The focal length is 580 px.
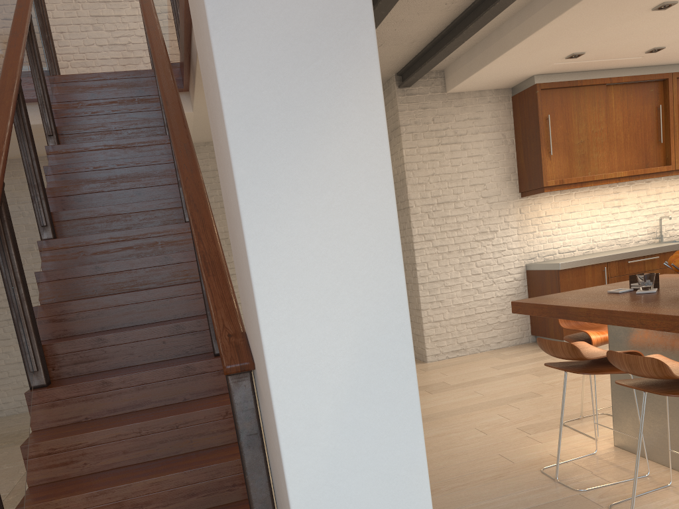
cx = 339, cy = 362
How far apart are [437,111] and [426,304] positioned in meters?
2.03

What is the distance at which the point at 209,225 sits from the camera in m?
2.47

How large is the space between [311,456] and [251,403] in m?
0.43

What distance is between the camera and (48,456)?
2.55 meters

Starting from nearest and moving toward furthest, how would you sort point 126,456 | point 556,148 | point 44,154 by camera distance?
point 126,456 → point 44,154 → point 556,148

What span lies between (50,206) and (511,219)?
4.67m

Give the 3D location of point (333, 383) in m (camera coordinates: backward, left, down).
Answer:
(-1.69, 0.02, 0.06)

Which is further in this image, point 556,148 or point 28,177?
point 556,148

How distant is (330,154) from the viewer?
1.59m

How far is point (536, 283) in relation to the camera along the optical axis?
21.2 ft

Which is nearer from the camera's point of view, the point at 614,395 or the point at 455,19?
the point at 614,395

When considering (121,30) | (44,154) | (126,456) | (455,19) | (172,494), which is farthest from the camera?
(121,30)

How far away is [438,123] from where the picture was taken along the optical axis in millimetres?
6087

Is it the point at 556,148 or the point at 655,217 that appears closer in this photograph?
the point at 556,148

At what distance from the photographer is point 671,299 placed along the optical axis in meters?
2.74

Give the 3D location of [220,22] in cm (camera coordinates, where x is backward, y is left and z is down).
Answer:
(-147, 30, -87)

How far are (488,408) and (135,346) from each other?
2710mm

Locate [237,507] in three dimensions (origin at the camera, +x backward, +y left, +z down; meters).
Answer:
(-2.49, 0.44, 0.63)

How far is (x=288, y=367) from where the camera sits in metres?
1.65

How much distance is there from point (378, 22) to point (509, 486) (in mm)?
3298

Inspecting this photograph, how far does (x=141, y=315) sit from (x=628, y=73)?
576 cm

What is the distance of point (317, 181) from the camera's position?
159cm

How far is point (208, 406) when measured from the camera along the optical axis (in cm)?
275
